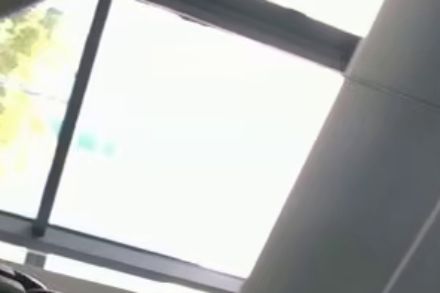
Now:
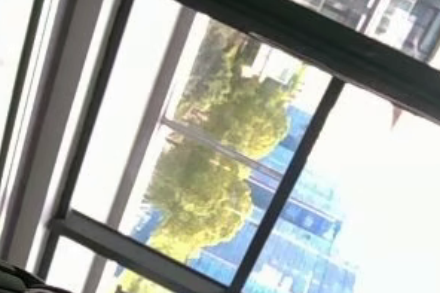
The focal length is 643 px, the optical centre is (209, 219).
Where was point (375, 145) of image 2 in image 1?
[154, 55]
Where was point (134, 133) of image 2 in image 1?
out of view
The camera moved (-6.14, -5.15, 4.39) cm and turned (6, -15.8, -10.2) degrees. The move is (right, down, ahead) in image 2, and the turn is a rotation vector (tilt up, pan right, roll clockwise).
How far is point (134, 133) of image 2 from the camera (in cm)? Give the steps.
Same point in image 1: out of view, so can't triangulate
Depth: about 256.4 cm
